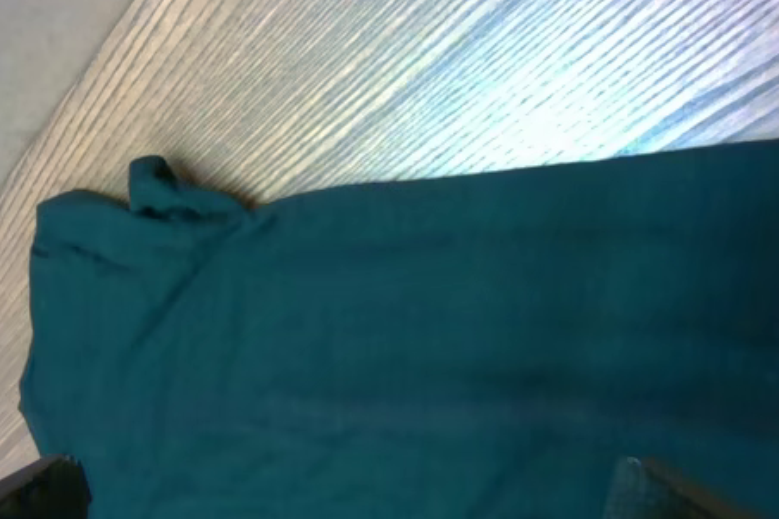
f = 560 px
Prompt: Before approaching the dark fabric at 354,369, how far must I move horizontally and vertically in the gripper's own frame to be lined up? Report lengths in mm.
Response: right by 3, down by 102

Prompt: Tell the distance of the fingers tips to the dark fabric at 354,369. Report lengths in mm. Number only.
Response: 214

